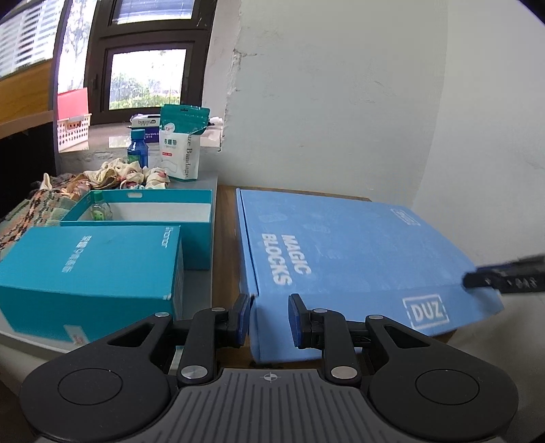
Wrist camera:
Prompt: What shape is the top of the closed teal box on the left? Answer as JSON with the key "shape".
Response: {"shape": "rectangular"}

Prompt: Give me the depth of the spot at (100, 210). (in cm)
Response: Approx. 24.9 centimeters.

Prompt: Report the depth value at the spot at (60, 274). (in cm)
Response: Approx. 12.9 centimeters.

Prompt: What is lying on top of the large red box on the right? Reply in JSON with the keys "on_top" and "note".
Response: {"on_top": null, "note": "The large box on the right is blue, not red, and nothing is lying on top of it."}

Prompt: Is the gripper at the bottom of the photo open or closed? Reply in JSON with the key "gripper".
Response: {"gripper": "open"}

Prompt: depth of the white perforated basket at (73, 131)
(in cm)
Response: Approx. 49.9 centimeters.

